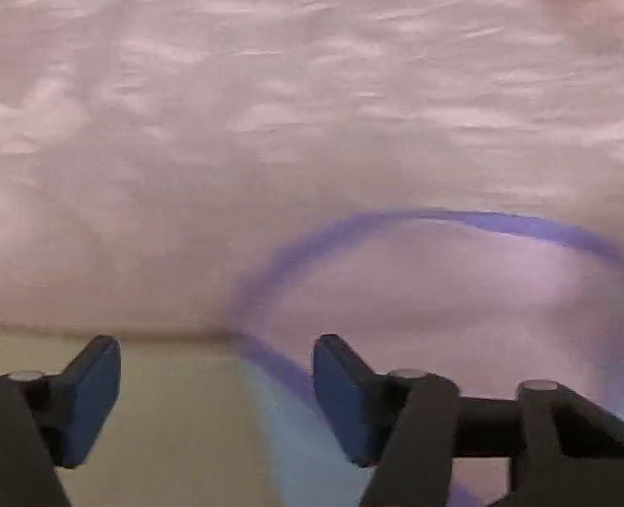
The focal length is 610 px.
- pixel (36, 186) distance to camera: 21.8 cm.
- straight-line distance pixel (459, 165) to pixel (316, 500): 18.1 cm.
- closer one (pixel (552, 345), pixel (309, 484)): Pixel (309, 484).
